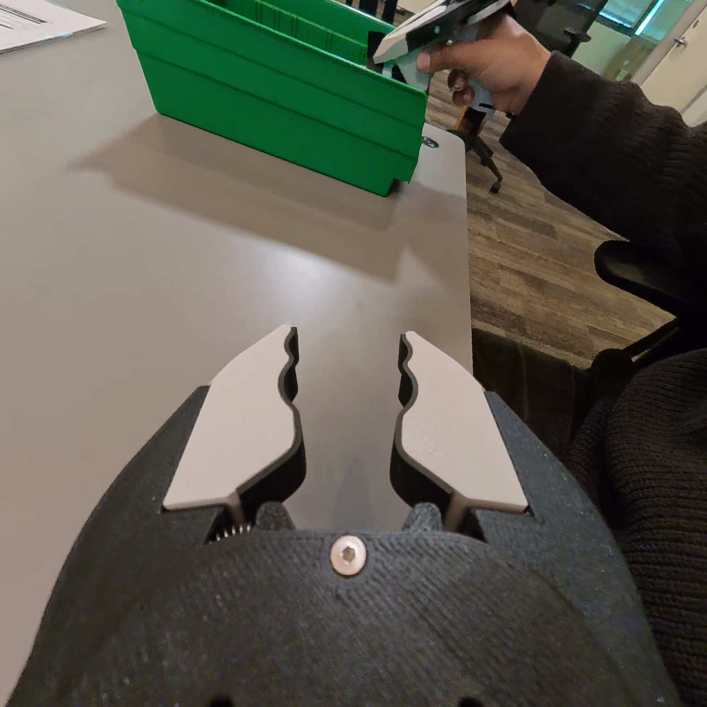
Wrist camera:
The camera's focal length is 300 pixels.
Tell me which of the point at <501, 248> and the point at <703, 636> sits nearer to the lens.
Looks like the point at <703, 636>.
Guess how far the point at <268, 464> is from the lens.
About 0.069 m.
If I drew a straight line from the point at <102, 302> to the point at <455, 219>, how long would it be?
About 0.356 m.
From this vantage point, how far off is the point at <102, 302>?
Around 0.190 m.
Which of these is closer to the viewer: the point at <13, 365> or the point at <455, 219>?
Closer: the point at <13, 365>
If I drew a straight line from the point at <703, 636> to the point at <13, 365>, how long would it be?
roughly 0.391 m
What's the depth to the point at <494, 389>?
It's roughly 0.309 m from the lens.
